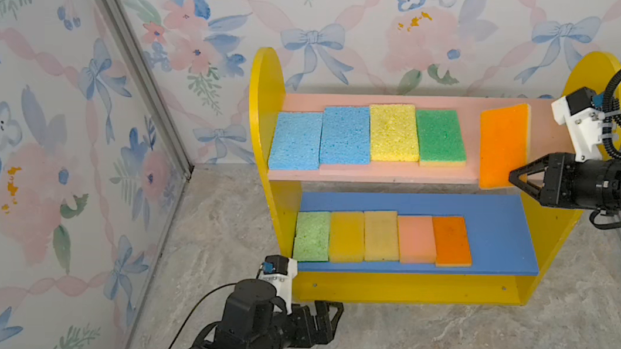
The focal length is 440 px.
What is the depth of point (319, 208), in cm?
95.1
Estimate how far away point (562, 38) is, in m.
0.979
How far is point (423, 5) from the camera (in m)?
0.926
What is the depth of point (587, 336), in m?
0.926
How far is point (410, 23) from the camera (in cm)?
95.5
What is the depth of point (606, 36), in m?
0.973
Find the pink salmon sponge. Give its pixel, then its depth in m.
(417, 239), 0.870 m
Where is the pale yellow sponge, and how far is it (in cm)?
(380, 227), 89.8 cm
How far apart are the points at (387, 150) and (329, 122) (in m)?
0.113
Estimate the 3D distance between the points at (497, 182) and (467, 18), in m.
0.495
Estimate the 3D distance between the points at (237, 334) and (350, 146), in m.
0.314
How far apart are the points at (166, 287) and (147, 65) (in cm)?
51.4
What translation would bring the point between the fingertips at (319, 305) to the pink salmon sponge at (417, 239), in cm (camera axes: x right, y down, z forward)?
18.5, -11.3, 9.2
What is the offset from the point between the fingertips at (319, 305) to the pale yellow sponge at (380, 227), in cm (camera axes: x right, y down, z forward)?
11.2, -13.5, 12.1
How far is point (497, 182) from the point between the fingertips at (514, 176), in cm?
2.4
